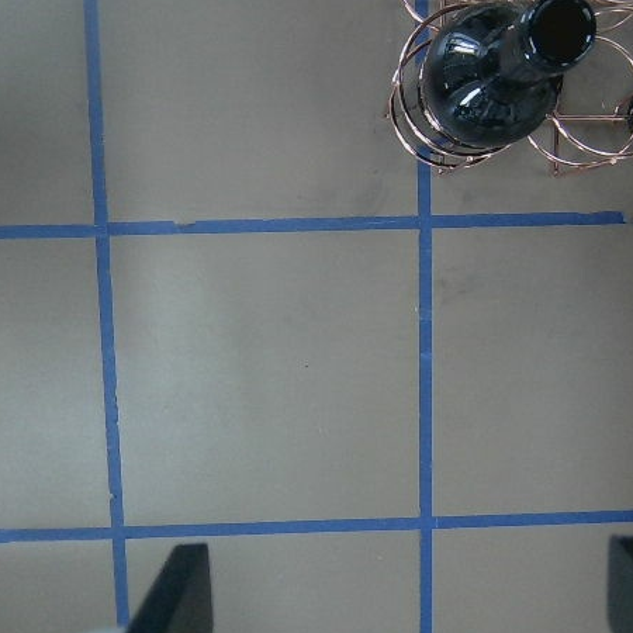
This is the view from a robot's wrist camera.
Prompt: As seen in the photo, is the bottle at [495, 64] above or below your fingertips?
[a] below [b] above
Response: b

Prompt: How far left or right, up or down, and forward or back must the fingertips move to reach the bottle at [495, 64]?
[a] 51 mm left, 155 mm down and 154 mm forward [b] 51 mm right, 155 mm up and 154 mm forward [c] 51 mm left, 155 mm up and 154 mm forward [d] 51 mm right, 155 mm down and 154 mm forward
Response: b

